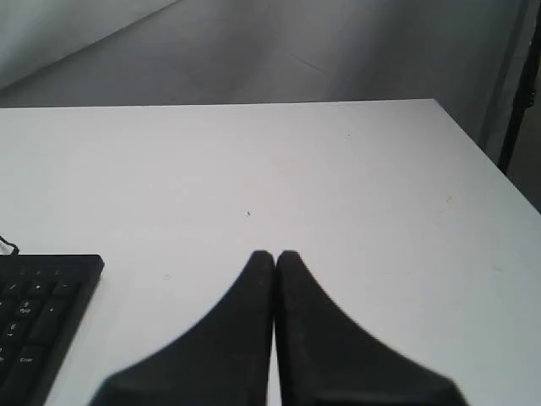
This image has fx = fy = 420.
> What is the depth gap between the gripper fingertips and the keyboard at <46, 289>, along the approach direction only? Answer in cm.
Approximately 16.2 cm.
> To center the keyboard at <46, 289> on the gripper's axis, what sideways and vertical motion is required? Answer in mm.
Left by 163 mm, down by 104 mm.
